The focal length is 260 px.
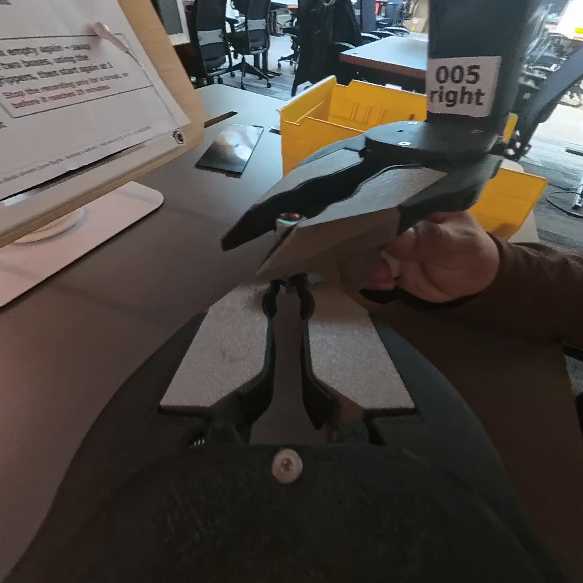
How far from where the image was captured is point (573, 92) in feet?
13.688

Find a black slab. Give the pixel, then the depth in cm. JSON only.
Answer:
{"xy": [230, 151], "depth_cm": 43.4}

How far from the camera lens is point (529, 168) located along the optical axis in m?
2.419

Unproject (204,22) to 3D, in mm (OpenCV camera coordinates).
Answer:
(-682, -2115, 1970)

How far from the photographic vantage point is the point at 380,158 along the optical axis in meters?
0.153

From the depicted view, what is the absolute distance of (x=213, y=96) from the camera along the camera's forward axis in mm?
617

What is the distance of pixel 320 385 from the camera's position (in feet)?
0.230

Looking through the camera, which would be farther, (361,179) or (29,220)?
(29,220)

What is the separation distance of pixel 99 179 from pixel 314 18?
6.740 feet

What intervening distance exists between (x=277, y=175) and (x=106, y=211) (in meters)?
0.239

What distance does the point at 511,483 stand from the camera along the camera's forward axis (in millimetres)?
173

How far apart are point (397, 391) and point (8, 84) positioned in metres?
0.287

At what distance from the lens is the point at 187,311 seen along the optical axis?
23.2 centimetres

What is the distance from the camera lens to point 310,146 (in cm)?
30.2

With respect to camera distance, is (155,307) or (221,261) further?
(221,261)

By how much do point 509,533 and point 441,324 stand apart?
0.756ft

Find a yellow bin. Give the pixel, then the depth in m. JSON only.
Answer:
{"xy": [331, 128], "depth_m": 0.277}

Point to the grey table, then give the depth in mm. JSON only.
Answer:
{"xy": [117, 280], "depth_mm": 246}

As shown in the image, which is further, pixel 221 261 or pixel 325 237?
pixel 221 261

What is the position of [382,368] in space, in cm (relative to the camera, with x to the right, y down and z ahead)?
(2.6, 2.2, 7.5)
